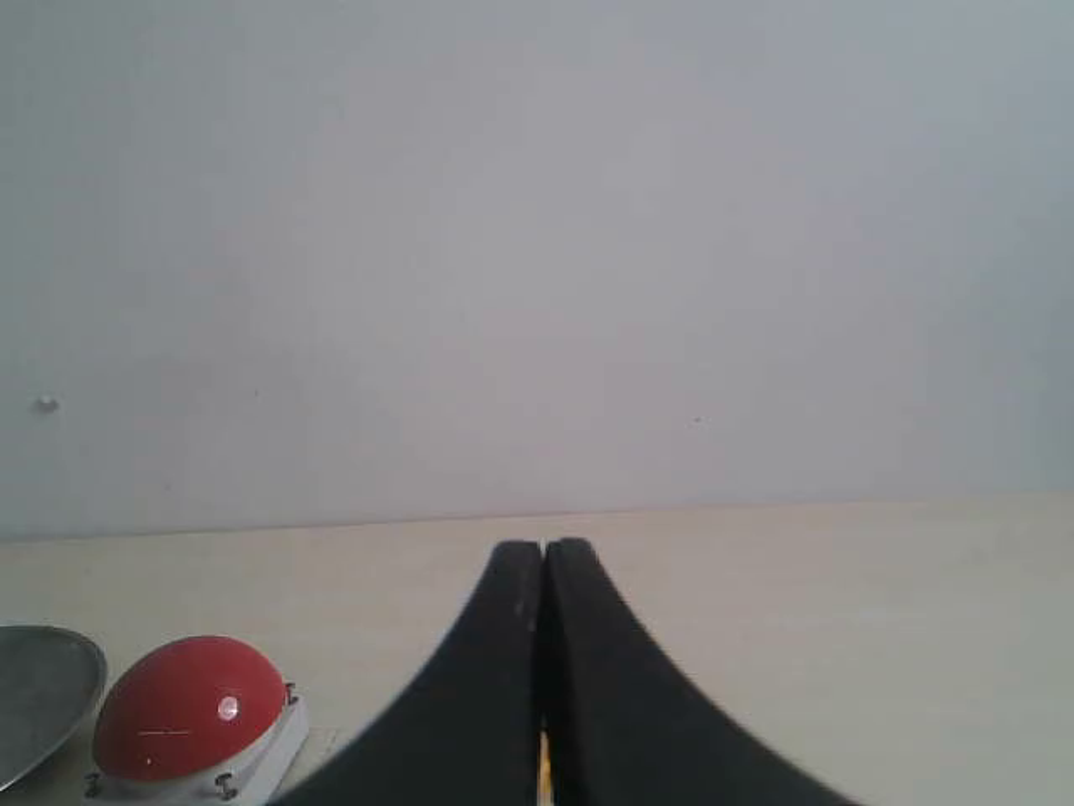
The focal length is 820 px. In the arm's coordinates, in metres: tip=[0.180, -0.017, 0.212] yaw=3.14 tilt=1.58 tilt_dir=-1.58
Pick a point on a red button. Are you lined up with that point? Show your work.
Red button: pixel (185, 712)
Going straight down, the gripper lands: below the picture
Error right in the picture ≈ -0.178 m
Error up in the picture ≈ 0.221 m
Picture right, in the arm's axes = (cos(yaw), sin(yaw)) = (cos(3.14), sin(3.14)) = (-1.000, 0.002)
Picture up, in the arm's axes = (-sin(yaw), cos(yaw)) = (-0.002, -1.000)
Move = error right × picture right + error up × picture up = -0.178 × (-1.000, 0.002) + 0.221 × (-0.002, -1.000) = (0.178, -0.221) m
New position = tip + move = (0.180, -0.017) + (0.178, -0.221) = (0.358, -0.238) m
Length of the move = √(0.178² + (-0.221)²) = 0.284 m
Lined up (within 0.02 m)? 0.284 ≥ 0.02, so no
